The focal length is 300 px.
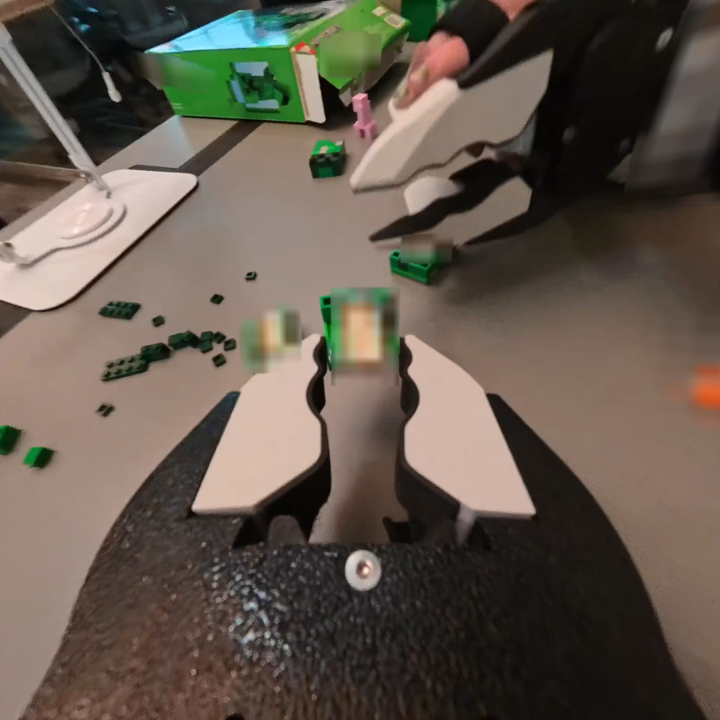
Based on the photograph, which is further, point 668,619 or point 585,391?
point 585,391

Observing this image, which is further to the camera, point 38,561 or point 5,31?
point 5,31

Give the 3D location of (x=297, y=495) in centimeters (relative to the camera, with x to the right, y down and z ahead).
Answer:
(-1.4, 3.0, 6.8)

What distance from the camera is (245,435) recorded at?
7.9 cm

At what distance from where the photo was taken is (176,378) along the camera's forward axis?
211 millimetres

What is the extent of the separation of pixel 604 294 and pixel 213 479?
24.5 cm

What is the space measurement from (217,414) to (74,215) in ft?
1.37

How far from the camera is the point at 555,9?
111 millimetres

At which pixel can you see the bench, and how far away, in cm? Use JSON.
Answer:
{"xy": [545, 350], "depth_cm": 18.4}

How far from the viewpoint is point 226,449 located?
7.5 cm

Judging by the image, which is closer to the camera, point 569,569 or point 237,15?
point 569,569

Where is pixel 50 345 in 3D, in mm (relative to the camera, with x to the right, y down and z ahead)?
(-253, -12, 247)

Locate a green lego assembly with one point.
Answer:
[326, 319]

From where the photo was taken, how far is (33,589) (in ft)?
0.50

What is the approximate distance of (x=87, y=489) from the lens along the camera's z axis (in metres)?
0.18

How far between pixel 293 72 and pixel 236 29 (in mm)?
178

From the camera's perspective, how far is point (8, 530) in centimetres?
16.9

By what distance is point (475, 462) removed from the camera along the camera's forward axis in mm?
72

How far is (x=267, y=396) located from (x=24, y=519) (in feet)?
0.65
